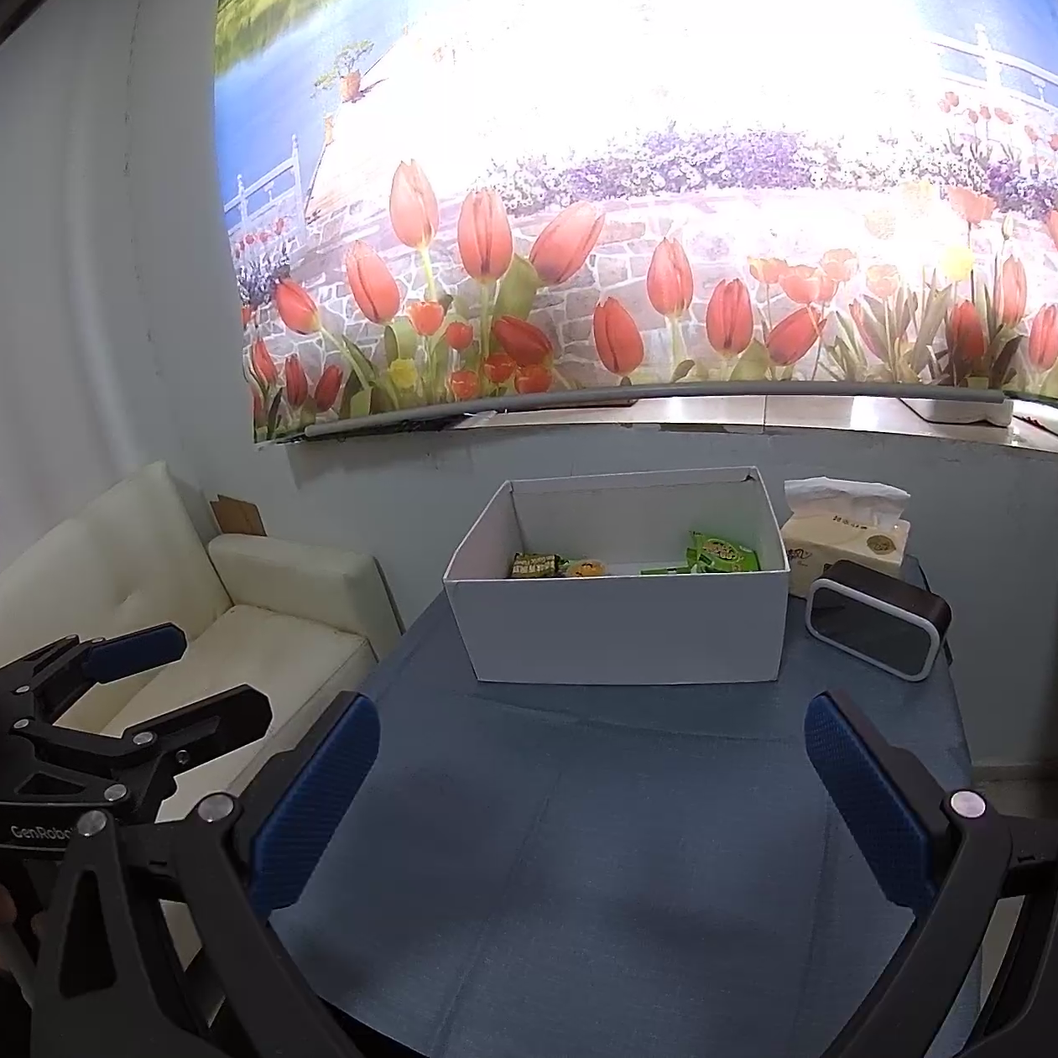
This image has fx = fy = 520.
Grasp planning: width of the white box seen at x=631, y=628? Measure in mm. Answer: 277 mm.
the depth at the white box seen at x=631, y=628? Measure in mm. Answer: 416 mm.
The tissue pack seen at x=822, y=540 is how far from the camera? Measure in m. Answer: 0.48 m.
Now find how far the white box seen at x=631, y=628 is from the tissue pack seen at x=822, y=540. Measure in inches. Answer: 9 in.
